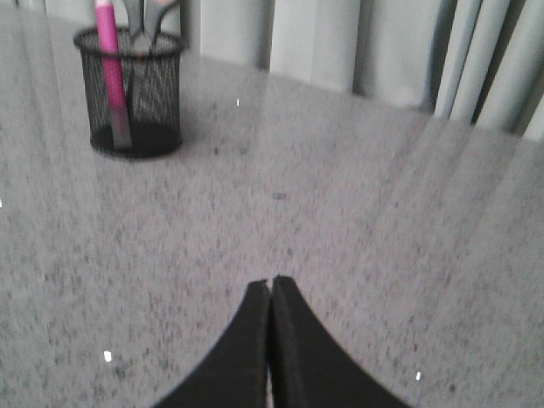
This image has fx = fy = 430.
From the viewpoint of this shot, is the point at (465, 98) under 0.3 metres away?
nope
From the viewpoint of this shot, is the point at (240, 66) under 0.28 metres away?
nope
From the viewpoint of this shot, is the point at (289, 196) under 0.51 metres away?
yep
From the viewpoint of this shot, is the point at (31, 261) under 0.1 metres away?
nope
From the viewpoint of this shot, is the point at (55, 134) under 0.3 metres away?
nope
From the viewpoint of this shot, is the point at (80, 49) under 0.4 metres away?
yep
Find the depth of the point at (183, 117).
roughly 0.462 metres
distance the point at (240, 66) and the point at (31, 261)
roughly 0.451 metres
